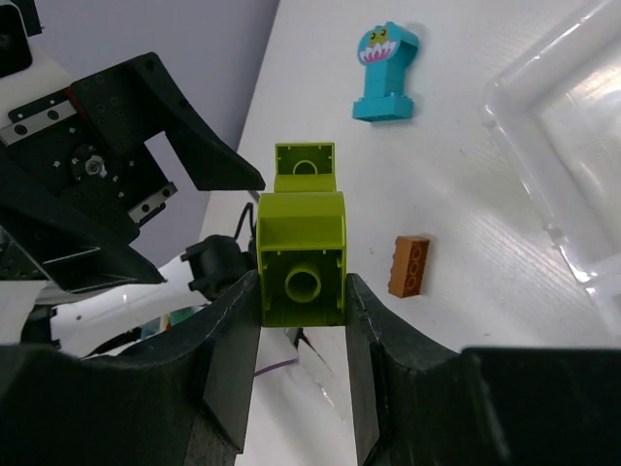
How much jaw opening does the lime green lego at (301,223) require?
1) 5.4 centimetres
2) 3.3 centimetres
2
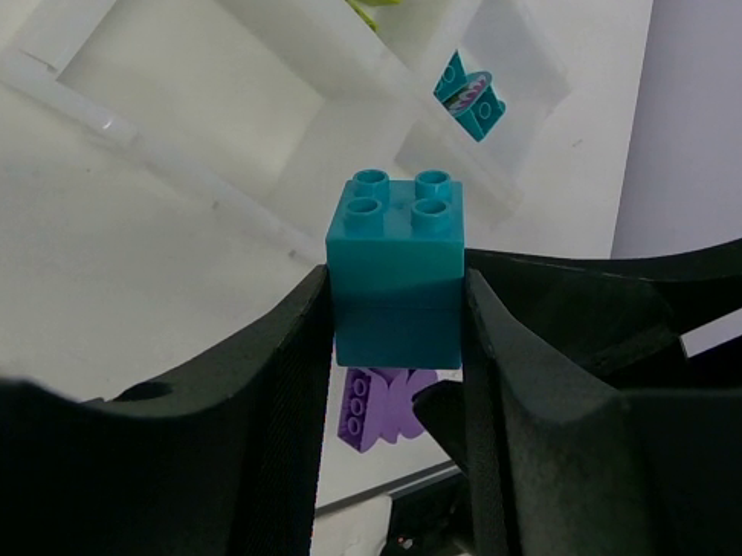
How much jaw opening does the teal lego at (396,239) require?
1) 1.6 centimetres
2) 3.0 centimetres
2
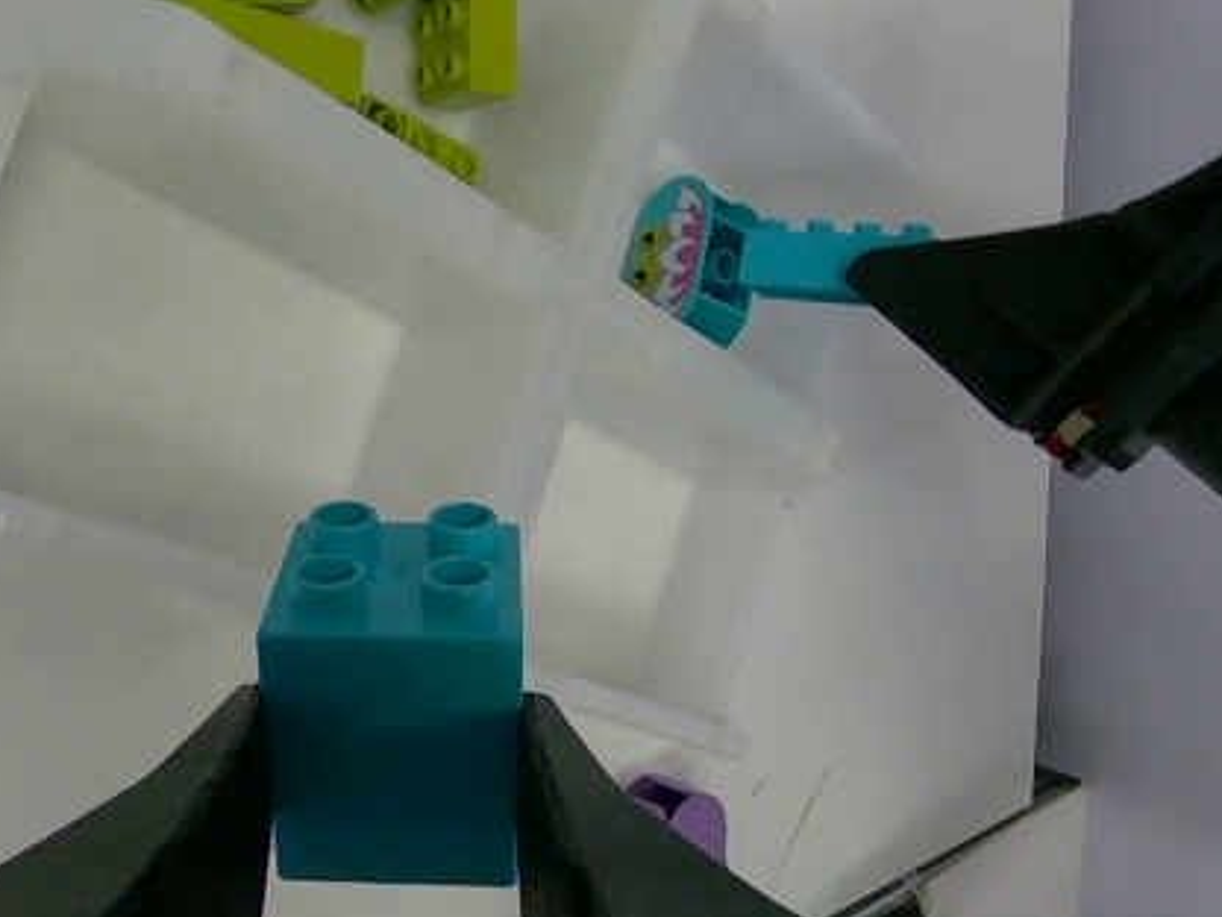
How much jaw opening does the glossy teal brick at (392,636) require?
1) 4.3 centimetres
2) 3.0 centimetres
2
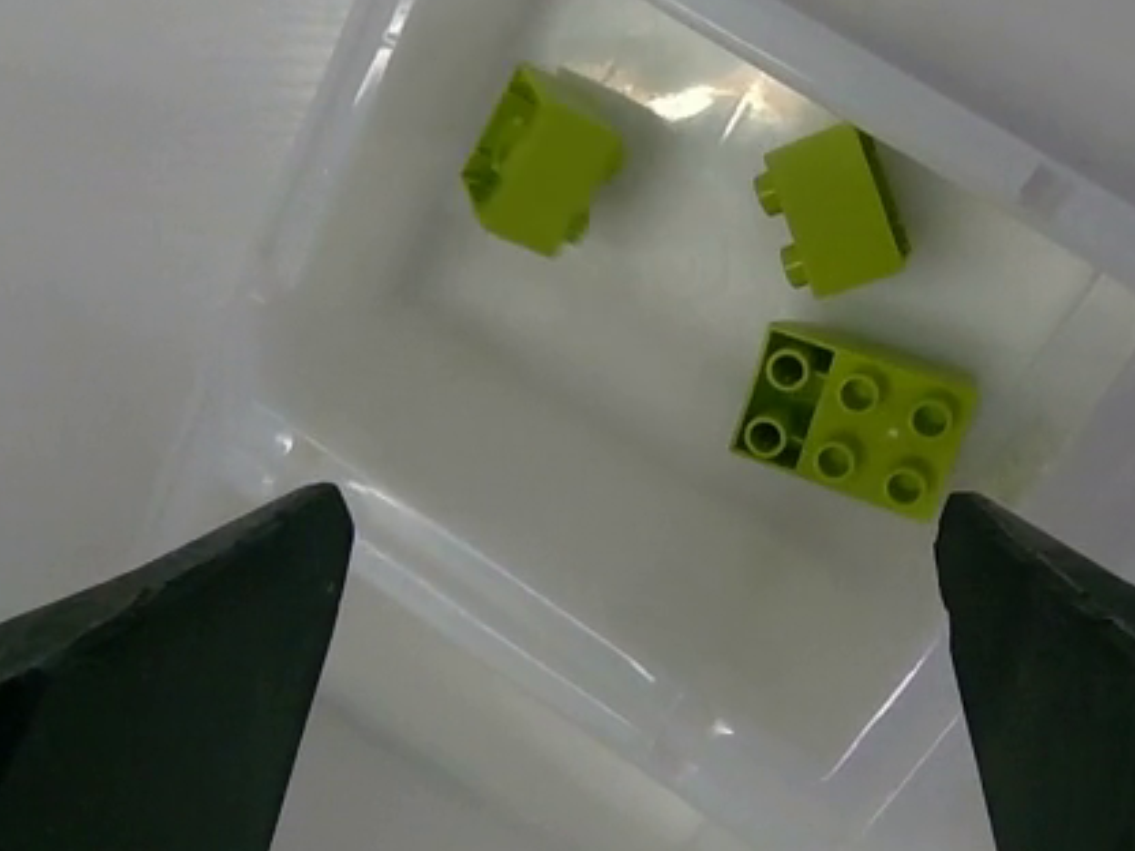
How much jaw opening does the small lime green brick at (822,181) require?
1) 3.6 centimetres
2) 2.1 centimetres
2
